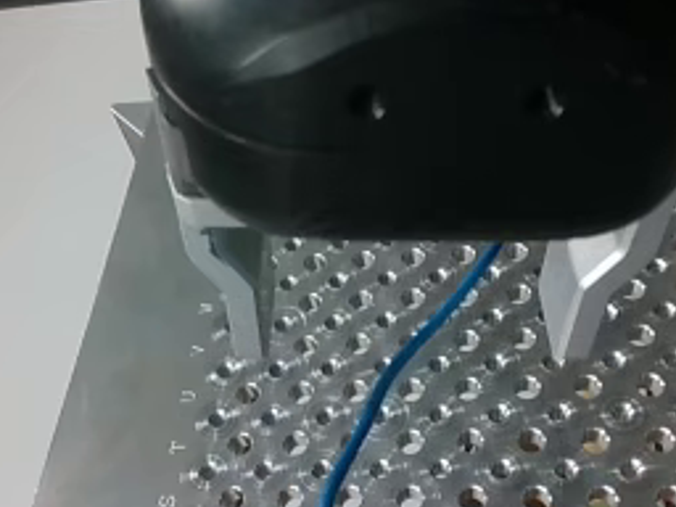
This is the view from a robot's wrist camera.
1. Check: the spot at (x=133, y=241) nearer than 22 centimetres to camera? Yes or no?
No
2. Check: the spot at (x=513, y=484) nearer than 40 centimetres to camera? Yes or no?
Yes
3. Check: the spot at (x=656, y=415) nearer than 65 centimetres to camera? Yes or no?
Yes
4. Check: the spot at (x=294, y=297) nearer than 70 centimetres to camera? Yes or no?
Yes
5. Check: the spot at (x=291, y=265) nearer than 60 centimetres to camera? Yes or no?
Yes
